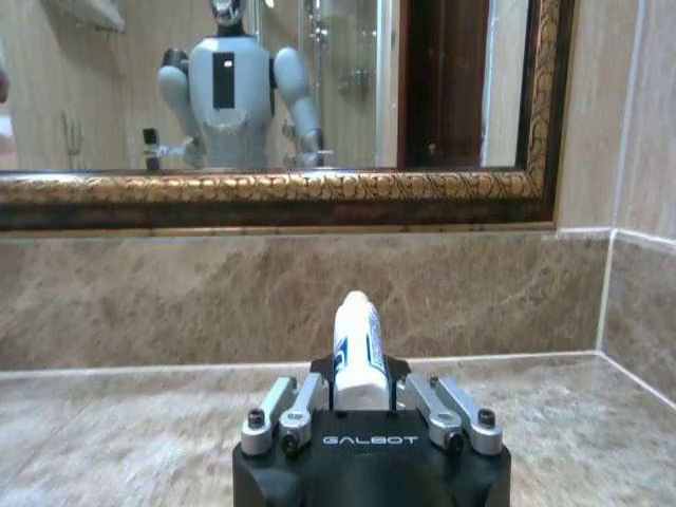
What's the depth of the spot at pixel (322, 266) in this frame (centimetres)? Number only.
41.7
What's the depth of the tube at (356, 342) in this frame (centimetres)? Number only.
21.1
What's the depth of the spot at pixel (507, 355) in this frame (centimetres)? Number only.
44.7
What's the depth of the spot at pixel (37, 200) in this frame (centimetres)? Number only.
37.8
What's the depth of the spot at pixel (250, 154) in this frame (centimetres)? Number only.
122.9
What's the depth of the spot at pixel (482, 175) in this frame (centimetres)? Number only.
40.0
